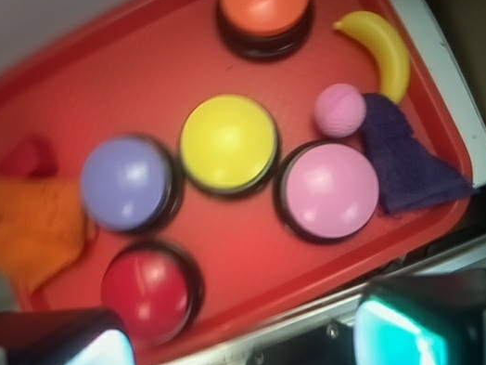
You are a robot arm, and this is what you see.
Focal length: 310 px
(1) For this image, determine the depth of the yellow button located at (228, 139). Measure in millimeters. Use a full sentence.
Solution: The distance from the camera to the yellow button located at (228, 139) is 230 mm.
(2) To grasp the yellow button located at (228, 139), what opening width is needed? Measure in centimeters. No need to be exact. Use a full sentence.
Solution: The yellow button located at (228, 139) is approximately 7 cm in width.
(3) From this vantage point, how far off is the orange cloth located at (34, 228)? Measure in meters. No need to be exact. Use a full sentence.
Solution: The distance from the camera to the orange cloth located at (34, 228) is 0.24 m.
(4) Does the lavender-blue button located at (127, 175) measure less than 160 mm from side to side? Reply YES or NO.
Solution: YES
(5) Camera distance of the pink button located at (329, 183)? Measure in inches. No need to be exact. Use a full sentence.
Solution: Relative to the camera, the pink button located at (329, 183) sits at a depth of 9 in.
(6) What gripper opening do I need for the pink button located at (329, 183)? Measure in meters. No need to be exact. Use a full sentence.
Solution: The width of the pink button located at (329, 183) is 0.08 m.
